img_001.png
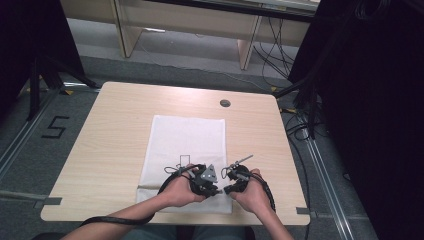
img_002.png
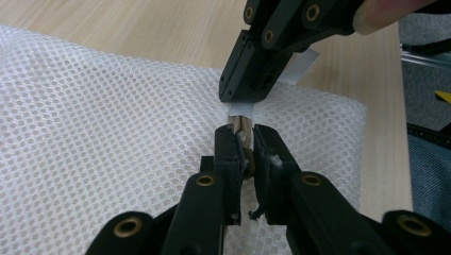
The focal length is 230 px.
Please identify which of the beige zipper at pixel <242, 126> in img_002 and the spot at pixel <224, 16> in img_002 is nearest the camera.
The beige zipper at pixel <242, 126> in img_002.

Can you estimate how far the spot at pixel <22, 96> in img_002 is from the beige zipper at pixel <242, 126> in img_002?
Around 13.0 cm.

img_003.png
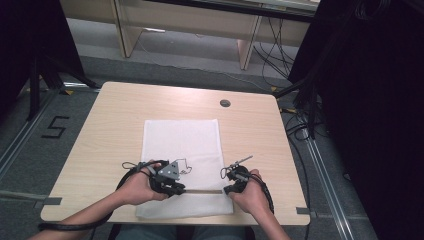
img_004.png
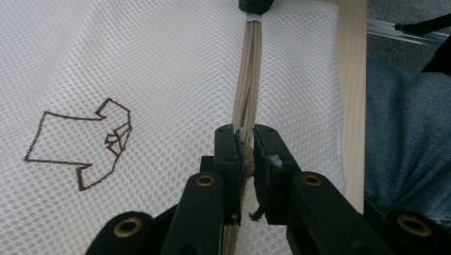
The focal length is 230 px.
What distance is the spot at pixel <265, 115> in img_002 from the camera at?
Around 12.8 cm.

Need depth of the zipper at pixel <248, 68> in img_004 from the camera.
Around 17.0 cm.

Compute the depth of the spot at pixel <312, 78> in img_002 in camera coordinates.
Around 15.0 cm.

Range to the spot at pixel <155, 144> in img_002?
Around 12.6 cm.

